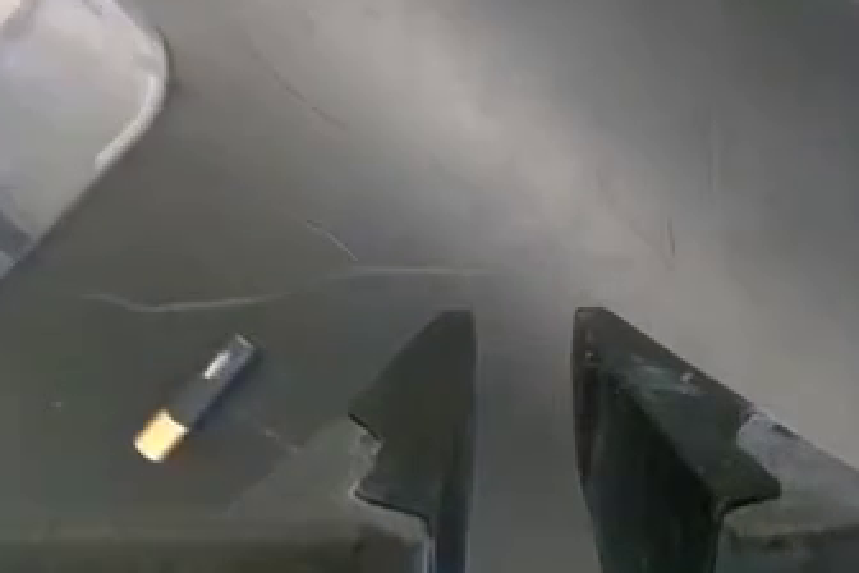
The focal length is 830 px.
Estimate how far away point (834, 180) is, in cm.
25.8
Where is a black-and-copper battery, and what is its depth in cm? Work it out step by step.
Pixel: (200, 395)
Edges: (143, 455), (249, 340)
Apparent size = √((249 − 143)² + (455 − 340)²) = 156 px
True size ≈ 4.6 cm
Depth = focal length × true size ÷ apparent size = 830 × 4.6 ÷ 156 = 24.5 cm
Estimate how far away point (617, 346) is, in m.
0.091
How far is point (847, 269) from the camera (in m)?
0.255
